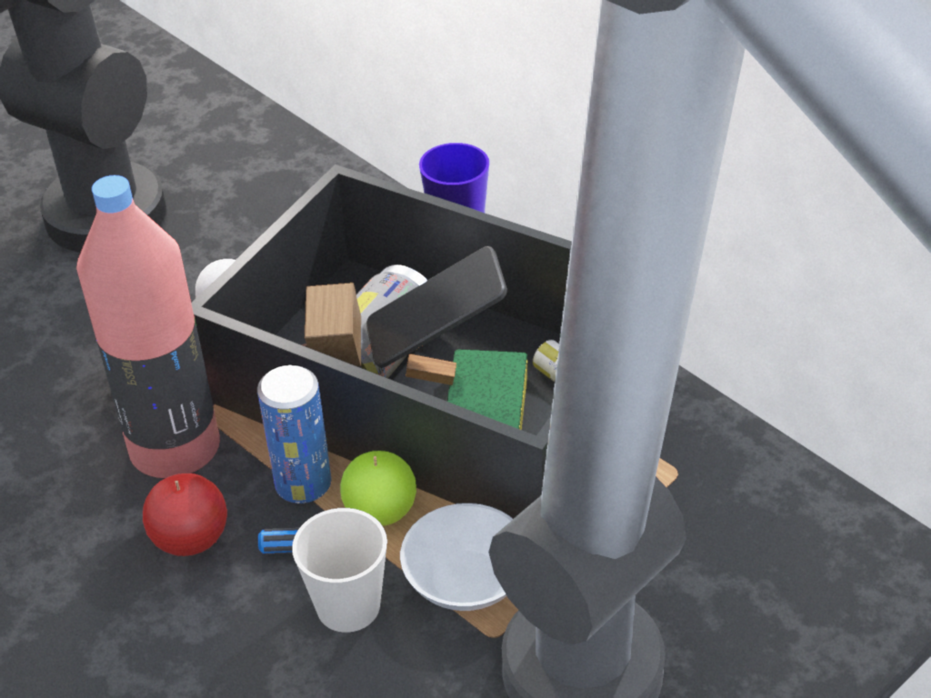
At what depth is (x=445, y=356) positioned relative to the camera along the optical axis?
147.8 cm

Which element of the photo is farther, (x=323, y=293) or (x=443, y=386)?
(x=443, y=386)

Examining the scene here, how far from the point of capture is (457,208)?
4.810ft

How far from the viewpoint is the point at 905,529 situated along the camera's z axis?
130.3cm

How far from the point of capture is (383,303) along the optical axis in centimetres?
142.5

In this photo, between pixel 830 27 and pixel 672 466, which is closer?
pixel 830 27

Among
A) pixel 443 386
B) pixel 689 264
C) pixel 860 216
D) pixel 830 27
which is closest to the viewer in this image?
pixel 830 27

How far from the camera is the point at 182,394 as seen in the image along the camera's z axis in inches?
51.65

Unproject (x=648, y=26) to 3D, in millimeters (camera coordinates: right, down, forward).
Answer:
(90, -158, 712)

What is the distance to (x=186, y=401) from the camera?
1320 millimetres

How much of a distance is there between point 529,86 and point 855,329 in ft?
1.748

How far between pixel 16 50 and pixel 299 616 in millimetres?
689

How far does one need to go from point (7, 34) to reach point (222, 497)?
0.971m

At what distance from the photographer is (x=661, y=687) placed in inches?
46.70

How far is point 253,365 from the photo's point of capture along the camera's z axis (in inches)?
53.74

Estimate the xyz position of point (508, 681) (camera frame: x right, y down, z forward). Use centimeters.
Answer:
(3.5, 26.8, 116.8)

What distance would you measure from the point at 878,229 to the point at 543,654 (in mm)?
656

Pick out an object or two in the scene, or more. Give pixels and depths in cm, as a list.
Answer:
- can (295, 433): 127.6 cm
- bowl (455, 556): 128.9 cm
